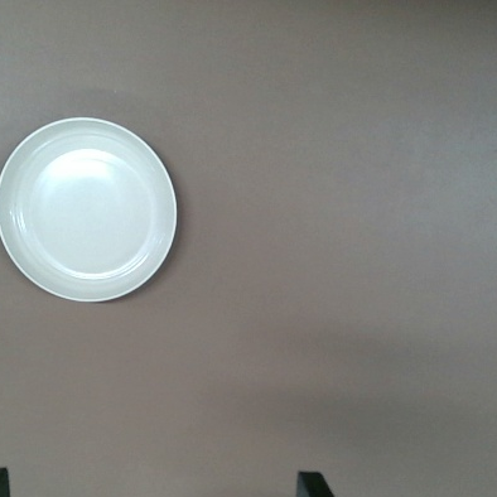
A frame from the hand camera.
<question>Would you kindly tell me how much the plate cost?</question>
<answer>I can't tell the plate's price from the photo.</answer>
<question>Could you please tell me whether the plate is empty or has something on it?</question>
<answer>It is empty.</answer>
<question>Grasp planning: width of the beige plate at 86,211, in centimetres?</question>
<answer>About 20.1 centimetres.</answer>
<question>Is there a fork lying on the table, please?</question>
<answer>No, there isn't.</answer>
